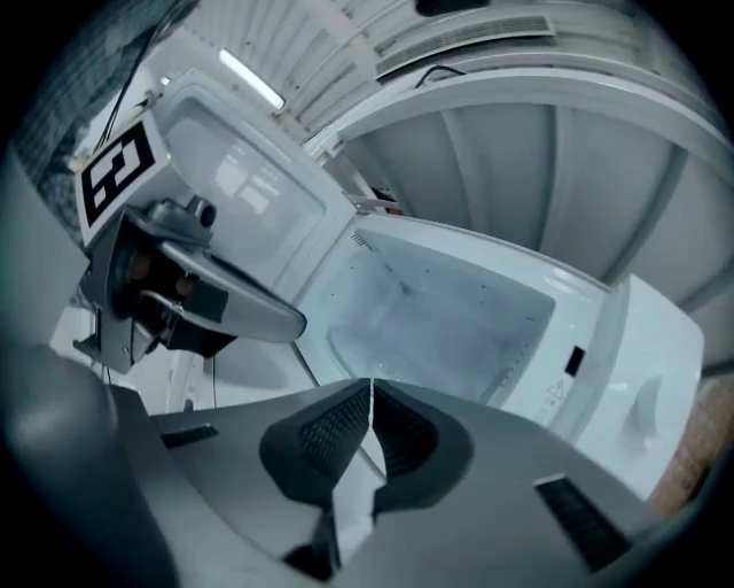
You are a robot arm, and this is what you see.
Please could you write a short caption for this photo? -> Robot gripper above an open white appliance
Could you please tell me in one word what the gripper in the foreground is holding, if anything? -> Nothing
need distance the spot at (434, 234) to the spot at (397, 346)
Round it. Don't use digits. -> Thirty centimetres
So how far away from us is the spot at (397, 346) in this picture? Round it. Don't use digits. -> Forty-two centimetres
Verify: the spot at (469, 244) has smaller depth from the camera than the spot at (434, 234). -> Yes
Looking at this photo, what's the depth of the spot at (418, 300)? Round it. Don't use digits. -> Forty-three centimetres
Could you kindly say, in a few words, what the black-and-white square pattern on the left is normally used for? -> Visual tracking by a camera
